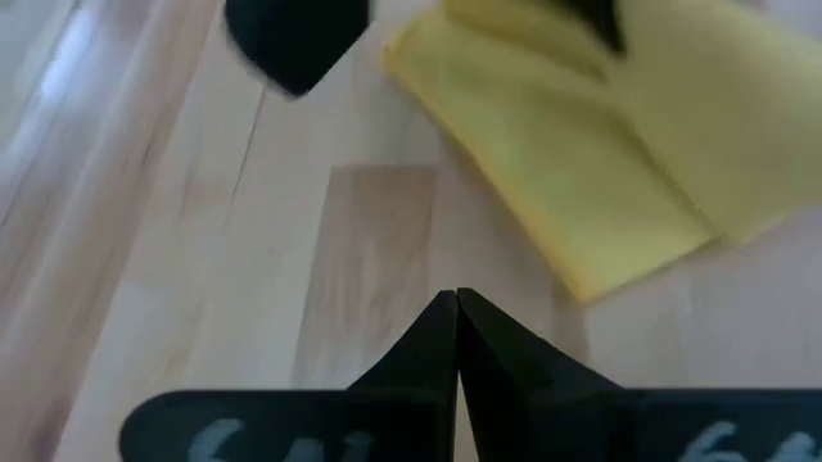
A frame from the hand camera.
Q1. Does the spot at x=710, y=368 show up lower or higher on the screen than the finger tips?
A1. Lower

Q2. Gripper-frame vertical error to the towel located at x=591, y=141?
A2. 1.4 inches up

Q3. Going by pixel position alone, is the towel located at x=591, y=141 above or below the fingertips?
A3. Above

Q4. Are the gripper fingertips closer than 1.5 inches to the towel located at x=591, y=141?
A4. Nope

